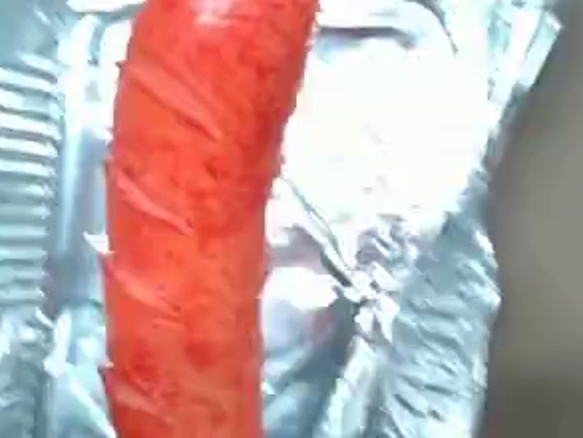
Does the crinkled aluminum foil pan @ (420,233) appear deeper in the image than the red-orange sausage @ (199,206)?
yes
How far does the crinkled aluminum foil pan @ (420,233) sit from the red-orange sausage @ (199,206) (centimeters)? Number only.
9.7
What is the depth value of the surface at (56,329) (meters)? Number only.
0.212
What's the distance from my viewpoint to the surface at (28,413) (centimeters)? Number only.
20.7
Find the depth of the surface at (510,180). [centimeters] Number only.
22.4
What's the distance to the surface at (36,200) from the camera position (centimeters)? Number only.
20.8
